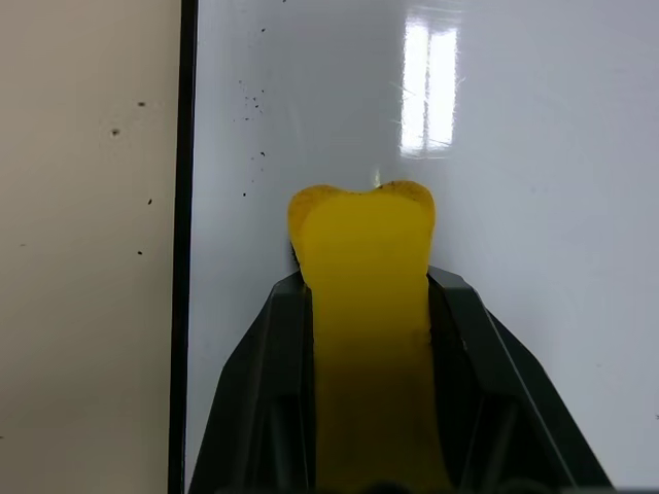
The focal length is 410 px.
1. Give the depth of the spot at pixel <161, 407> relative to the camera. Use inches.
4.5 inches
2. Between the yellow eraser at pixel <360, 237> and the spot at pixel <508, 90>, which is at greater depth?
the spot at pixel <508, 90>
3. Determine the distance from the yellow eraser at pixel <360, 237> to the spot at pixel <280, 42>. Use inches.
2.4 inches
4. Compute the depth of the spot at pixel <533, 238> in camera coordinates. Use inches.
4.3 inches
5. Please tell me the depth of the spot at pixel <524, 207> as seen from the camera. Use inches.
4.3 inches
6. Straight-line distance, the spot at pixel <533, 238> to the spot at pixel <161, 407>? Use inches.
4.5 inches
